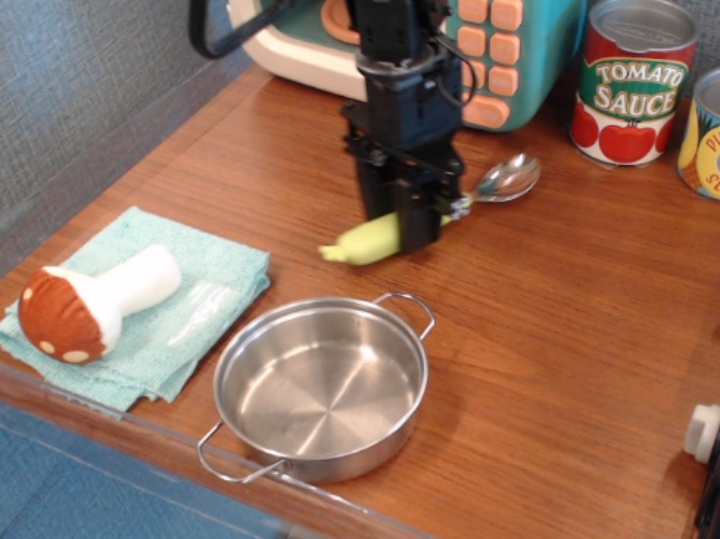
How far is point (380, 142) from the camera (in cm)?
47.8
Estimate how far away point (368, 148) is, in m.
0.501
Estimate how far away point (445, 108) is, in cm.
48.0
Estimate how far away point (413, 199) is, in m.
0.478
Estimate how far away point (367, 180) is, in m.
0.506
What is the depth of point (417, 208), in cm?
48.2
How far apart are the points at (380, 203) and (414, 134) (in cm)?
6.1
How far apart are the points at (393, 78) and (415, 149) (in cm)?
3.9
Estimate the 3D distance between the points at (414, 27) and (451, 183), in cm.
7.9
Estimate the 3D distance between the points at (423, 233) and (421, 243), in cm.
0.7
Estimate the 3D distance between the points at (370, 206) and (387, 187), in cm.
1.5
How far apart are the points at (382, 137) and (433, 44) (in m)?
0.055
